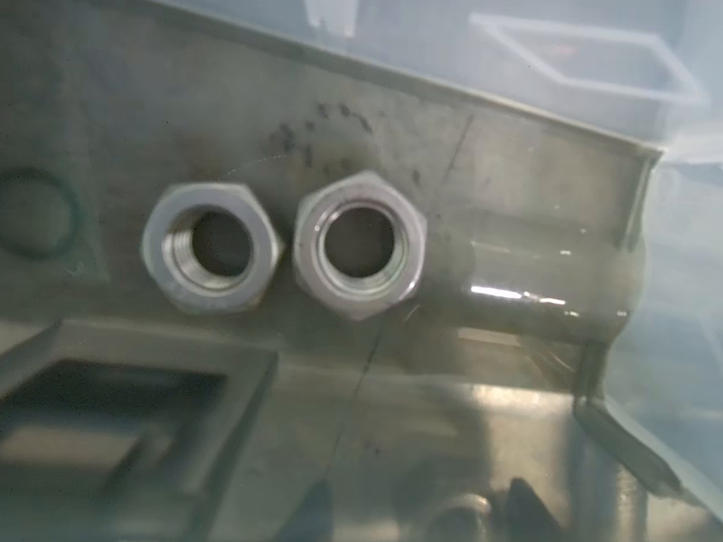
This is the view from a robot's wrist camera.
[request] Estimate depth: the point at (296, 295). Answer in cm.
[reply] Roughly 8.7 centimetres
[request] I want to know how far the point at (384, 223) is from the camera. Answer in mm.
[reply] Roughly 82 millimetres
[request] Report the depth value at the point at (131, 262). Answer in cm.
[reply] Roughly 8.4 centimetres
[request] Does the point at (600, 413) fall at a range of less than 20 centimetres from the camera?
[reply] Yes
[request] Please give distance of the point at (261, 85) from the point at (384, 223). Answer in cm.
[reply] Roughly 3.4 centimetres
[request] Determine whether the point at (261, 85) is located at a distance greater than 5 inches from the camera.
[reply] No
